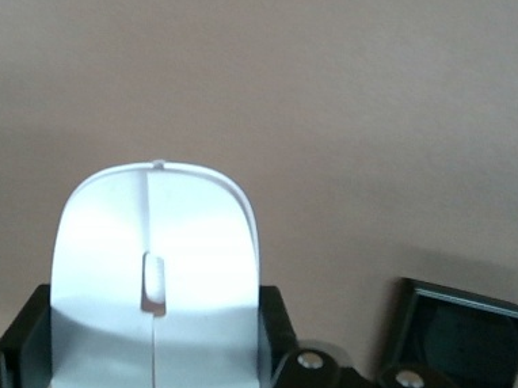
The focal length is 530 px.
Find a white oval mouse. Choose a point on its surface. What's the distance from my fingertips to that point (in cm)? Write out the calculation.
Where the fingertips would meet: at (157, 329), depth ≈ 16.4 cm
White oval mouse: at (153, 281), depth ≈ 14.2 cm
Forward = object depth − fingertip depth = 14.2 − 16.4 = -2.2 cm
Right of the fingertips ≈ 0.1 cm
Down from the fingertips ≈ -2.2 cm
Straight-line distance = √(forward² + right² + down²) = √((-2.2)² + 0.1² + (-2.2)²) = 3.1 cm
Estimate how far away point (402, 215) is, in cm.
30.5
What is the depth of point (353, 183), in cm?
30.3
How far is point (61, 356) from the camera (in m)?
0.142
